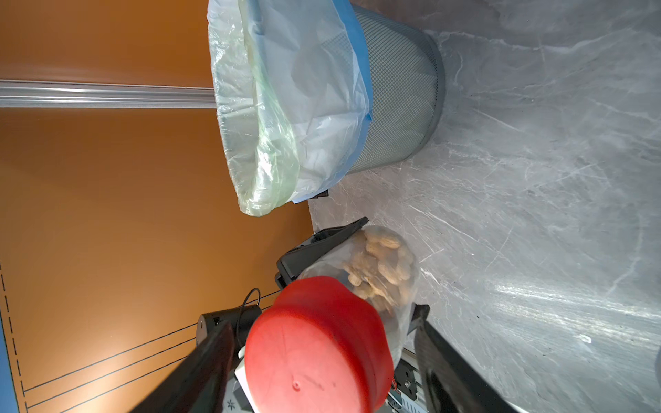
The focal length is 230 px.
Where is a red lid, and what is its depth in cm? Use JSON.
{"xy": [317, 353], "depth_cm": 9.5}
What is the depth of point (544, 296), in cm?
27.9
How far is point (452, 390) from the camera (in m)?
0.070
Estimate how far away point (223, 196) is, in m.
0.745
